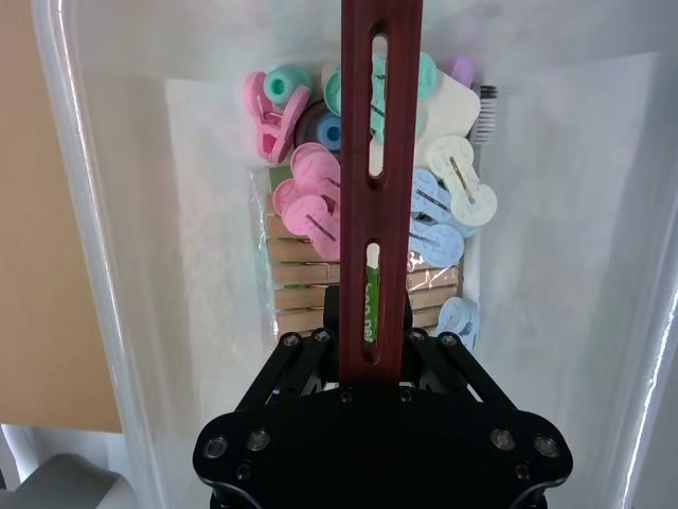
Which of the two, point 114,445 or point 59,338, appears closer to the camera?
point 59,338

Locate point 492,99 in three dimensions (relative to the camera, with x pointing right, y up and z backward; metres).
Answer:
(0.095, 0.095, -0.253)

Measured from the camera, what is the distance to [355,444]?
10.9 centimetres

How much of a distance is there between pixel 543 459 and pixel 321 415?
5.9 centimetres

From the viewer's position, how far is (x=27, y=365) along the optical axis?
1.287 ft

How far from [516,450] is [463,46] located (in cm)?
22.1

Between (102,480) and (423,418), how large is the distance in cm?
49.3

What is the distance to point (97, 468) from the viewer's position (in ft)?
1.592

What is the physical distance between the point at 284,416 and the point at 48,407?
41.0cm

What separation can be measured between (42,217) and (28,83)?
10.3 centimetres

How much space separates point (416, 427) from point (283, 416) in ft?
0.123

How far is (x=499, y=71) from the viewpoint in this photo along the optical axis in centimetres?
24.5

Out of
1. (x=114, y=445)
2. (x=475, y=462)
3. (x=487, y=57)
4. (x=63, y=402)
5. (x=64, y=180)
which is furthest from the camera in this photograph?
(x=114, y=445)

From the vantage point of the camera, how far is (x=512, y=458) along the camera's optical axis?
0.344 ft

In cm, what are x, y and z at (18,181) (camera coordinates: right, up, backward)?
(-25.5, 5.8, -32.9)

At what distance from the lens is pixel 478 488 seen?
98 millimetres

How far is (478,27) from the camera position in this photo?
0.233 m

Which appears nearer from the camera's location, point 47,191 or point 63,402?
point 47,191

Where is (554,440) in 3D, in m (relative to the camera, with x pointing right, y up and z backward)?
(0.058, -0.049, -0.109)

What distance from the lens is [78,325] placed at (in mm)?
371

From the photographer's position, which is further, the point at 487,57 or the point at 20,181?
the point at 20,181

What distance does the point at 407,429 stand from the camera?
113mm

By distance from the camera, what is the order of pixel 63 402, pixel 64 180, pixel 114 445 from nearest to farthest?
1. pixel 64 180
2. pixel 63 402
3. pixel 114 445
